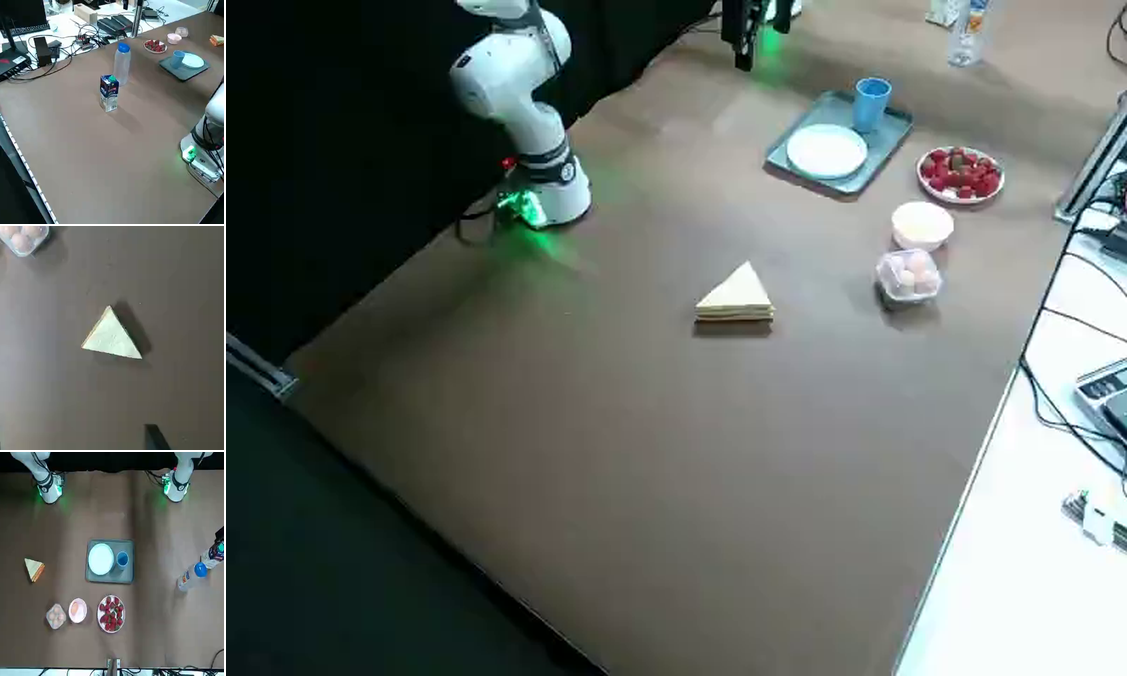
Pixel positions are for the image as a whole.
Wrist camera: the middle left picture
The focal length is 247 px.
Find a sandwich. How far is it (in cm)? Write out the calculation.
Pixel: (110, 336)
Edge pixels: (94, 326), (141, 356)
Span in the image = √((141 - 94)² + (356 - 326)²) = 56 px
True span ≈ 13.4 cm
Distance = focal length × true span / span in the image = 247 × 13.4 / 56 = 59.1 cm
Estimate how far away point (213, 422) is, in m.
0.65
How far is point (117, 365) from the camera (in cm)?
64.1
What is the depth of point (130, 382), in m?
0.65
